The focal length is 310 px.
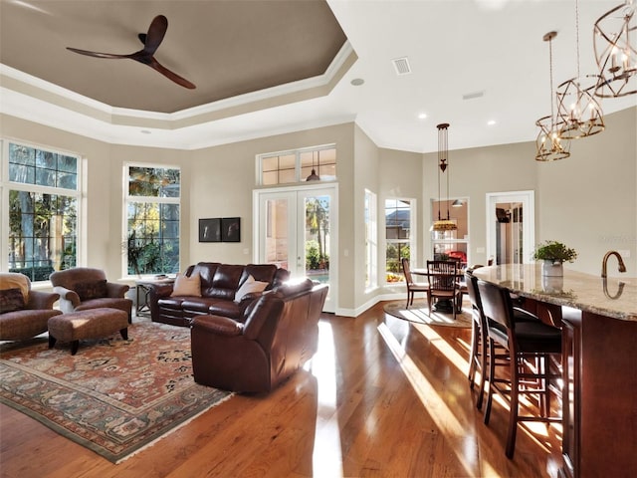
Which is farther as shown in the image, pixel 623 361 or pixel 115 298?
pixel 115 298

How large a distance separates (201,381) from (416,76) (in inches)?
172

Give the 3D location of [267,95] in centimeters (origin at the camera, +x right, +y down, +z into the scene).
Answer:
(-84, -236, 515)

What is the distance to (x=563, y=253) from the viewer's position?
2416 millimetres

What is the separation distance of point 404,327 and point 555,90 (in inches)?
159

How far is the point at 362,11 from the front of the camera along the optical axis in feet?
9.89

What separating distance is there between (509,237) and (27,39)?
28.5 ft

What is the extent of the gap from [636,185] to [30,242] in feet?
33.2

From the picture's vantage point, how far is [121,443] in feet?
6.57

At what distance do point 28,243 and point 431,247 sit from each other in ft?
25.8

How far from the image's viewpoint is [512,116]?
5.44 metres

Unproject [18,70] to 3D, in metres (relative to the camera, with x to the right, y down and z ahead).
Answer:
(-4.36, -2.45, 4.56)

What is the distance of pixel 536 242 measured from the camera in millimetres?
6488

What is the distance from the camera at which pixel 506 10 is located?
2965mm

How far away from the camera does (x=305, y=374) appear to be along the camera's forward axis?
3.05 m

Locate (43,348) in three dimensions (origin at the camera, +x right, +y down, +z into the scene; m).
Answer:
(-3.32, 1.31, 3.79)

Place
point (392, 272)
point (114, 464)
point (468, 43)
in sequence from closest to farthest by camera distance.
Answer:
point (114, 464) < point (468, 43) < point (392, 272)

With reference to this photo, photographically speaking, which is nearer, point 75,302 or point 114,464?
point 114,464

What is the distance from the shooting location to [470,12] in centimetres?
299

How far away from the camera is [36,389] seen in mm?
2729

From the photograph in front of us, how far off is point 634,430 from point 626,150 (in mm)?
5800

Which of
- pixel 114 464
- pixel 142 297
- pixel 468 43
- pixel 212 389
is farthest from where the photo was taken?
pixel 142 297

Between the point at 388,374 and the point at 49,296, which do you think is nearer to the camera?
the point at 388,374
